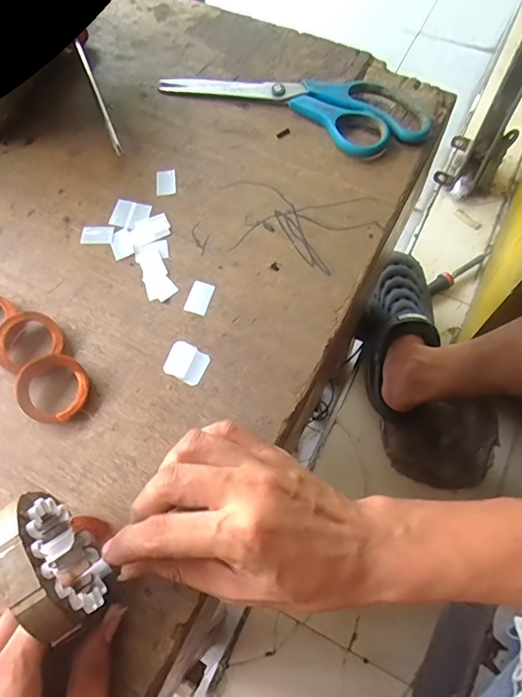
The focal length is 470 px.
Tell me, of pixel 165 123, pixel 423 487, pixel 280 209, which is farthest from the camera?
pixel 423 487

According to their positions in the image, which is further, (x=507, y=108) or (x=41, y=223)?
(x=507, y=108)

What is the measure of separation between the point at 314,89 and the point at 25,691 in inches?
17.47

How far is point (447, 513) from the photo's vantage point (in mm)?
277

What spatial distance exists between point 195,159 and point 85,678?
14.18 inches

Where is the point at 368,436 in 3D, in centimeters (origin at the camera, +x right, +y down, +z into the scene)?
(18.0, 14.7, 78.8)

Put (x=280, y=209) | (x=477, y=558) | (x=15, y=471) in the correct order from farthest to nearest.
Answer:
(x=280, y=209), (x=15, y=471), (x=477, y=558)

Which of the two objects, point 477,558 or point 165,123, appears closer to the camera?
point 477,558

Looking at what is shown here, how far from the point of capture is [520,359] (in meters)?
0.496

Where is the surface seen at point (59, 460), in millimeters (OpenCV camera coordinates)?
(-129, 72, 303)

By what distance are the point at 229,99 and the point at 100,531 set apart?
0.362m

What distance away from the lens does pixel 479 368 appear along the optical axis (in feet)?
1.795

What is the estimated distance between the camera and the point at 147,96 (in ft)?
1.386

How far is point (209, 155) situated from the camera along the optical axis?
39.4cm

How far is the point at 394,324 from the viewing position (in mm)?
706

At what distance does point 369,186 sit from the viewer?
0.369 meters

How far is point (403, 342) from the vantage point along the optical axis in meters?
0.702

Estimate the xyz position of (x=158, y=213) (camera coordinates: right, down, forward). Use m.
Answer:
(-0.082, -0.107, 0.374)

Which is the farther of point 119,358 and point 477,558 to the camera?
point 119,358

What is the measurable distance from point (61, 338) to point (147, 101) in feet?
0.779

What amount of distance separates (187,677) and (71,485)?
19.69 inches

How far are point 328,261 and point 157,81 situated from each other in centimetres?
24.3

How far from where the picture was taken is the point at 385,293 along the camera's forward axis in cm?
75.9
